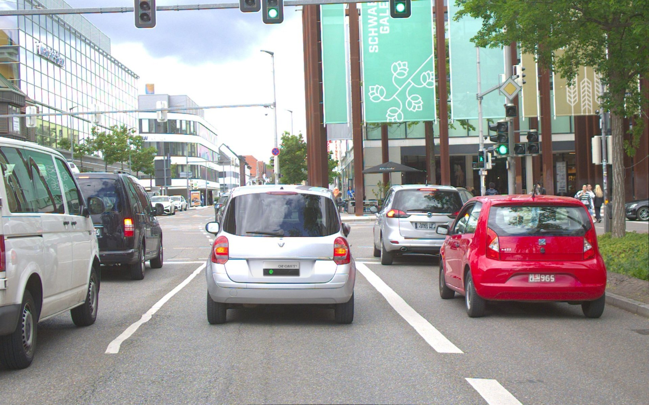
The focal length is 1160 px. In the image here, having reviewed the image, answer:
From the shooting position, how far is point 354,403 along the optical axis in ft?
27.0

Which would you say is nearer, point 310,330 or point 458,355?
point 458,355

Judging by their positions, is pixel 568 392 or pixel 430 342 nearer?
pixel 568 392

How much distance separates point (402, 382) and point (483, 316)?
179 inches

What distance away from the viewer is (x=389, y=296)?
16.6 metres

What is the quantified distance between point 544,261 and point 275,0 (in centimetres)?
1589

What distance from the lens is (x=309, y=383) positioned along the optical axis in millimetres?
9111

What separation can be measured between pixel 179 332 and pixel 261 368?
101 inches

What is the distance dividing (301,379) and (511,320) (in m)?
5.08

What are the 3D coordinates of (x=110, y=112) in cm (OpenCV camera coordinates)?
(-1067, -429, 5820)

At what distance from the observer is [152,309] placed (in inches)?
580

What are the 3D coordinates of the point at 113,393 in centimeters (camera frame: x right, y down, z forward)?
(-154, 144, 857)

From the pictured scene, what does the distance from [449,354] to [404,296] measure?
20.0 feet

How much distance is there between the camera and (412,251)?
78.5 feet

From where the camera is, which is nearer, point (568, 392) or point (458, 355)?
point (568, 392)

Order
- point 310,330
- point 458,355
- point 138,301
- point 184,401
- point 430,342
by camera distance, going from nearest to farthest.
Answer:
point 184,401
point 458,355
point 430,342
point 310,330
point 138,301

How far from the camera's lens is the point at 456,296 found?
15887 millimetres

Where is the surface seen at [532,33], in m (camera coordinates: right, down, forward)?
(3.62, -2.82, 19.96)

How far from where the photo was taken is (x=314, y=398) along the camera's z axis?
27.4 feet

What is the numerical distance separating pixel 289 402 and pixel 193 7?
68.3 ft

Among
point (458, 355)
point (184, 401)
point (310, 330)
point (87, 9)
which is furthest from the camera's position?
point (87, 9)

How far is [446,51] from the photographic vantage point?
203 ft

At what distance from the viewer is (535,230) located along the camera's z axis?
44.2ft
